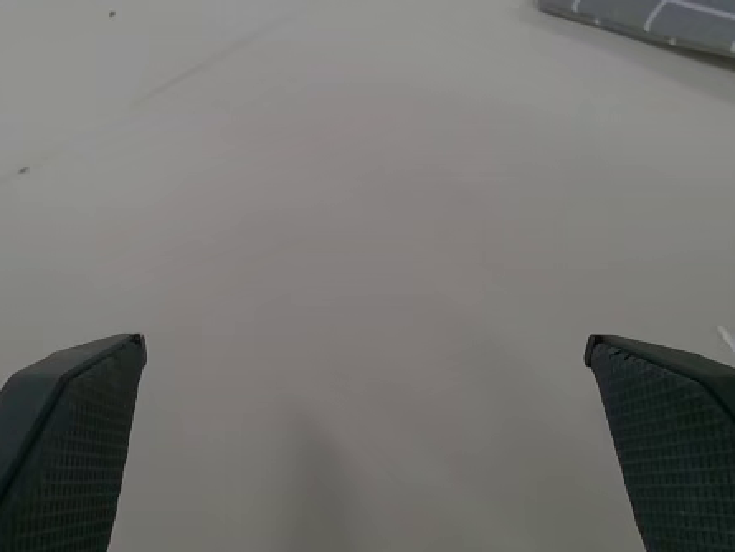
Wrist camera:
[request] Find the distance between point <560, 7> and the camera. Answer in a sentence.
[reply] I'd say 25.6 centimeters.
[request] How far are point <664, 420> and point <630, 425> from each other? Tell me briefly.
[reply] Estimated: 1.0 centimeters.
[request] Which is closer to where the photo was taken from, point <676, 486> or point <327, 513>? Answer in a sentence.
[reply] It's point <676, 486>.
